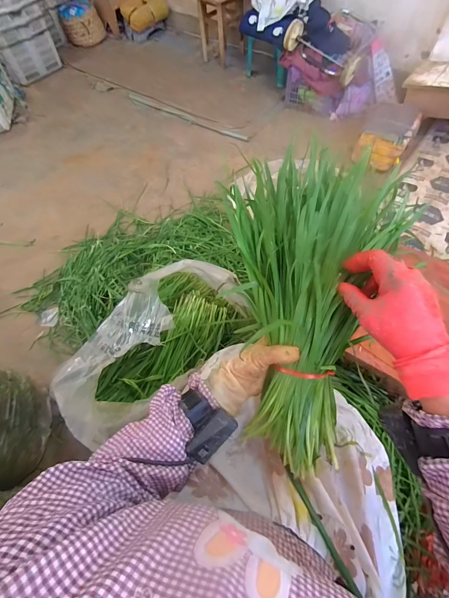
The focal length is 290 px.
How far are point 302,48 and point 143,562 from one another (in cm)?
222.7

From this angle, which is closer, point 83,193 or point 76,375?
point 76,375

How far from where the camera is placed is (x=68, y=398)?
608mm

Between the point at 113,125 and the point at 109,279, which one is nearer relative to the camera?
the point at 109,279

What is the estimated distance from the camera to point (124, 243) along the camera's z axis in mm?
1336

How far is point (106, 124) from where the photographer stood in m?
1.843

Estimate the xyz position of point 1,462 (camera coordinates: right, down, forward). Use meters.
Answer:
(-0.586, 0.429, 0.754)

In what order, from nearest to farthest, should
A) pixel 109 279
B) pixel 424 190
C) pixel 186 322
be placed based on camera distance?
pixel 186 322 < pixel 109 279 < pixel 424 190

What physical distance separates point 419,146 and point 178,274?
66.13 inches

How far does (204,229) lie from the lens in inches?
52.69

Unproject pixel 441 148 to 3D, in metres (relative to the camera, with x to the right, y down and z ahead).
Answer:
(1.242, -0.863, 1.640)

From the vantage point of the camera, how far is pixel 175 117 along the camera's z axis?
1858 millimetres

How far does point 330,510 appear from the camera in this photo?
0.411m

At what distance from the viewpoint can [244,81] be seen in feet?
7.141

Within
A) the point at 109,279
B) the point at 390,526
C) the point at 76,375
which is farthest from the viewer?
the point at 109,279

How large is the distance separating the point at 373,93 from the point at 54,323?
7.351 feet

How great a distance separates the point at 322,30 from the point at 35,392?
7.404 ft

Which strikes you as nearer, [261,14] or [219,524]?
[219,524]

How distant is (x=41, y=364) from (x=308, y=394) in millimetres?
1064

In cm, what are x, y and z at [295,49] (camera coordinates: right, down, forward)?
(41.0, -143.5, 164.9)

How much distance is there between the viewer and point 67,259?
1.320 metres

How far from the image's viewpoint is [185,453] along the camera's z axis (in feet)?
1.246

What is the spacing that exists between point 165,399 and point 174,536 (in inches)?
7.36
